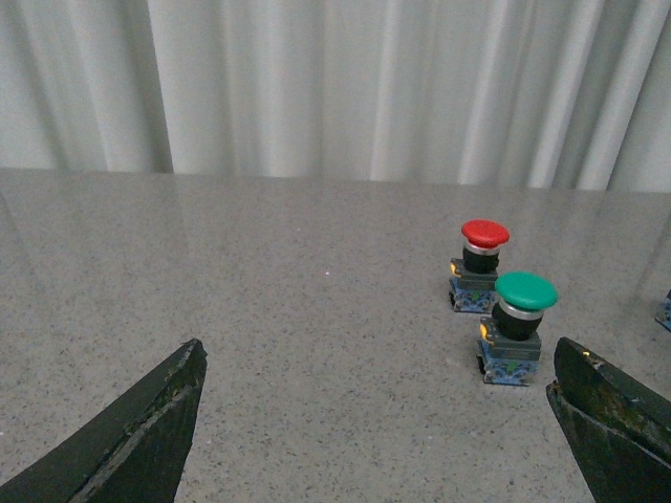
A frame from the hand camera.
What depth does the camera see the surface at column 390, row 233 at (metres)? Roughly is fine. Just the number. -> 0.51
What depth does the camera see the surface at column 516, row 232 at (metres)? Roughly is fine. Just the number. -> 0.53
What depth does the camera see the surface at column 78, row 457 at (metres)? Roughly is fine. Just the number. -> 0.06
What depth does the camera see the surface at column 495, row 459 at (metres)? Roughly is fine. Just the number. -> 0.24
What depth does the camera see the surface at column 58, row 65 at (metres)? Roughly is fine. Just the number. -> 0.63
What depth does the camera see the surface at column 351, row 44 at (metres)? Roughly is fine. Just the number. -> 0.60
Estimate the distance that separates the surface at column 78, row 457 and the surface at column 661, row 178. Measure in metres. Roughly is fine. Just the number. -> 0.82
